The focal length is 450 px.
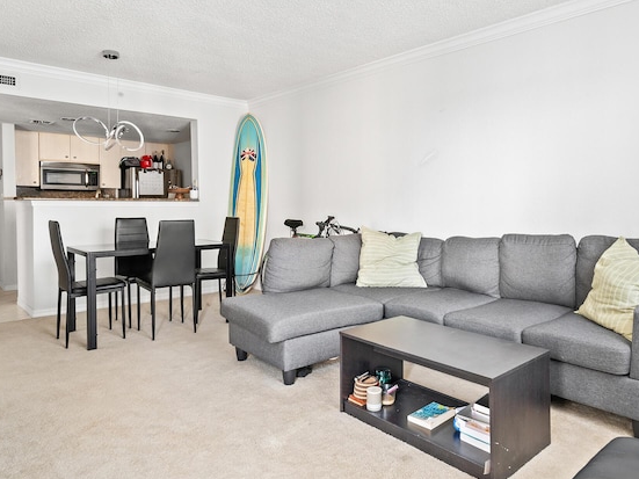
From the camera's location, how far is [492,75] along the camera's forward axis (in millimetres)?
3465

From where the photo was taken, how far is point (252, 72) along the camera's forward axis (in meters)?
4.69

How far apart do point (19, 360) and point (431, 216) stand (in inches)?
132

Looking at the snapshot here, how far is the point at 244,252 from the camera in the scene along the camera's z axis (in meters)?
5.82

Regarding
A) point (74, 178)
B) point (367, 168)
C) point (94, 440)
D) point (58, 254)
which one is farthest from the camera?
point (74, 178)

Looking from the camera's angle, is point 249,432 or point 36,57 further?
point 36,57

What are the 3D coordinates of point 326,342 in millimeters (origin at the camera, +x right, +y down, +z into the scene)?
(47, 657, 2889)

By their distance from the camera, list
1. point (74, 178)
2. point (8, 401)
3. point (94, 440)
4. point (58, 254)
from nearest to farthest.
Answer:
point (94, 440) → point (8, 401) → point (58, 254) → point (74, 178)

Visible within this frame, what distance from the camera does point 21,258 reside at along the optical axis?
498cm

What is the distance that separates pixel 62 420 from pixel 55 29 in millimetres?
2909

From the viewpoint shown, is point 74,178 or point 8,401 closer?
point 8,401

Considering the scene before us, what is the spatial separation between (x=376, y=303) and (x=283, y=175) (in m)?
2.80

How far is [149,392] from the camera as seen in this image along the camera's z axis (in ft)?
8.93

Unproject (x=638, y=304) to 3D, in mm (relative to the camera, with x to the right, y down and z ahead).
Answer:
(1563, 318, 2159)

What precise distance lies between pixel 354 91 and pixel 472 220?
189 cm

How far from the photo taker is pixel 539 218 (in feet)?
10.6

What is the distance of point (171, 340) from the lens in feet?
12.4

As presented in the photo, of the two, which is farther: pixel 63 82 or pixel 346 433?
pixel 63 82

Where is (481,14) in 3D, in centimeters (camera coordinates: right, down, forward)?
(117, -161, 319)

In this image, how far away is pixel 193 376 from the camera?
2.97m

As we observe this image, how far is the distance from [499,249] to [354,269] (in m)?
1.18

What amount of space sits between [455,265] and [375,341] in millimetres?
1453

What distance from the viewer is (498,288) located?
10.5 ft
